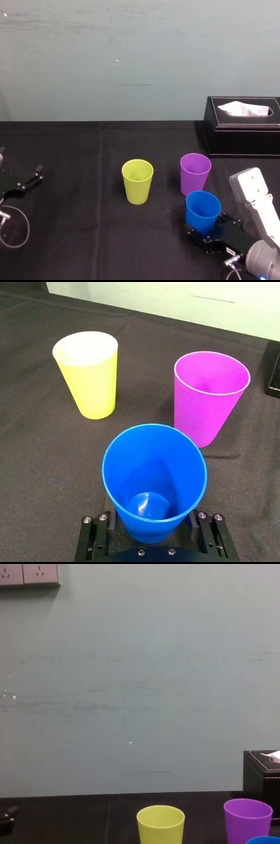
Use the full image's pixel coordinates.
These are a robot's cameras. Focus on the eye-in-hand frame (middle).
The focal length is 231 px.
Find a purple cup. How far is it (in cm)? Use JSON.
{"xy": [210, 396], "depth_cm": 17.6}
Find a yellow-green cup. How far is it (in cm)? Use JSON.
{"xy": [89, 373], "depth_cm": 21.2}
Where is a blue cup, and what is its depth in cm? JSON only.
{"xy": [154, 480], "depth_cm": 18.4}
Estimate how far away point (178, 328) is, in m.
0.413
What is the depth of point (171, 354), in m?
0.362
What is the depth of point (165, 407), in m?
0.284
